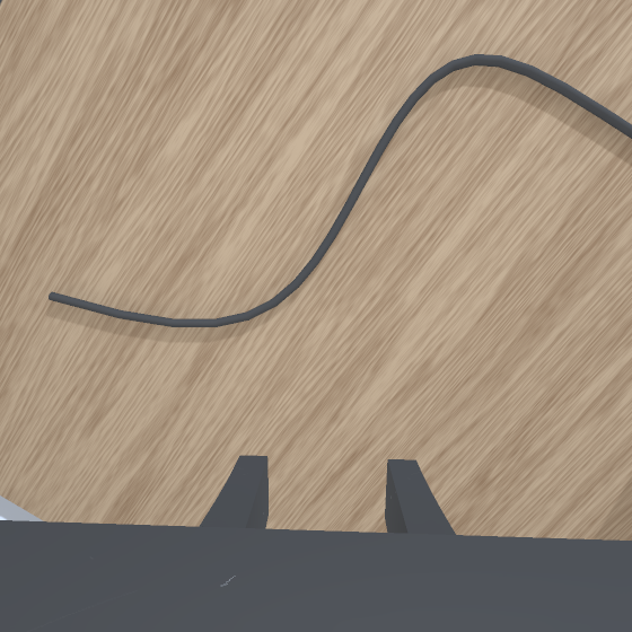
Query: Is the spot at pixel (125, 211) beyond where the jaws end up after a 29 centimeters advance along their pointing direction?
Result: Nope
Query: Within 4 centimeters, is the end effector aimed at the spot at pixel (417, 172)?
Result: Nope
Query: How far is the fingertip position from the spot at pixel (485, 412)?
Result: 15.6 centimeters
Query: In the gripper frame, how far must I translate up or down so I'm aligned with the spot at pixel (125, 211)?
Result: 7.1 centimeters up
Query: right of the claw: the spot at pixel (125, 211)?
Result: Nope
